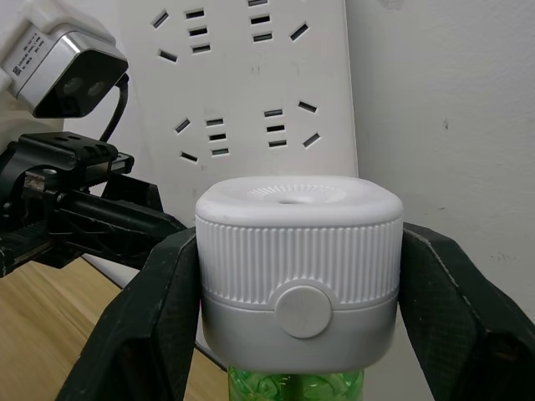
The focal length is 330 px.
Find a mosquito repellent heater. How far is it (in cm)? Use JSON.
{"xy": [296, 251], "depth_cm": 7.3}
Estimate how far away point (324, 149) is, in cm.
13.2
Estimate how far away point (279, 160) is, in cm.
13.1
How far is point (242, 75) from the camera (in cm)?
12.3
